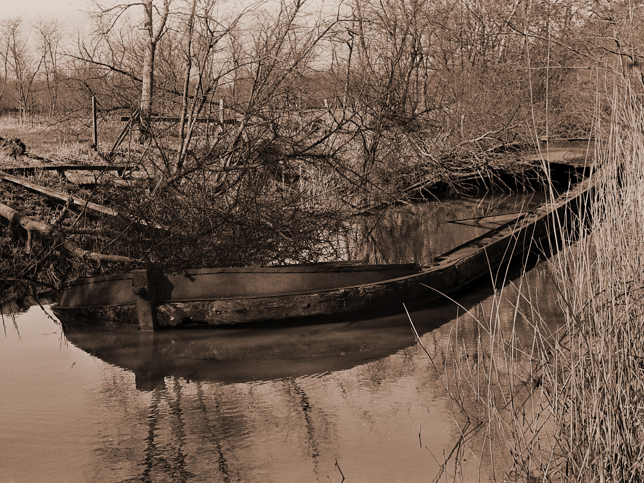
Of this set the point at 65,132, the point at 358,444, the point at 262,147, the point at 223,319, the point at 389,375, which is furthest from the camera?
the point at 65,132

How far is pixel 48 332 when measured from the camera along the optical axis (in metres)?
7.13

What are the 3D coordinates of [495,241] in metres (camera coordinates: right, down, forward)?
(2.52, 0.00, 9.10)

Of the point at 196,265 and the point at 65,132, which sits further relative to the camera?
the point at 65,132

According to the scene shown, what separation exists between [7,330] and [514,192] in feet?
51.3

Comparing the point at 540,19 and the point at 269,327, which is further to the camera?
the point at 540,19

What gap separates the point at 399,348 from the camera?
20.3ft

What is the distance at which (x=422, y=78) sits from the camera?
61.4 ft

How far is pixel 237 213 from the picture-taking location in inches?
292

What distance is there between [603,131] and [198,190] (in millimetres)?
5135

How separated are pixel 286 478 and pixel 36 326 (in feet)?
16.1

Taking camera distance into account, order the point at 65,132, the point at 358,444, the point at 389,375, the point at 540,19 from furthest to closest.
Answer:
the point at 65,132
the point at 540,19
the point at 389,375
the point at 358,444

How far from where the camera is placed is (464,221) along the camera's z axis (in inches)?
535

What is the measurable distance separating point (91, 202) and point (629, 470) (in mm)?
7081

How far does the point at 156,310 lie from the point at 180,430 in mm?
2606

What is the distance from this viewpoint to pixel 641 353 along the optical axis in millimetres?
2775

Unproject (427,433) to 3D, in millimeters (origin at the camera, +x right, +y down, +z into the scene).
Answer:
(712, 1293, 4216)

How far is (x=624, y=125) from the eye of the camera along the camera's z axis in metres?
3.59

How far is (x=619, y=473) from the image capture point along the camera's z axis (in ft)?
8.64

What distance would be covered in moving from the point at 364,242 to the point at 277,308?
16.0 ft

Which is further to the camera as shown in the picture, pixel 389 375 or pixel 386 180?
pixel 386 180

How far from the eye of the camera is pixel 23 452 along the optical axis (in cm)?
417

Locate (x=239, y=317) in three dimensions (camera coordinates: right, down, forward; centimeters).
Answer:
(-89, 82, 671)
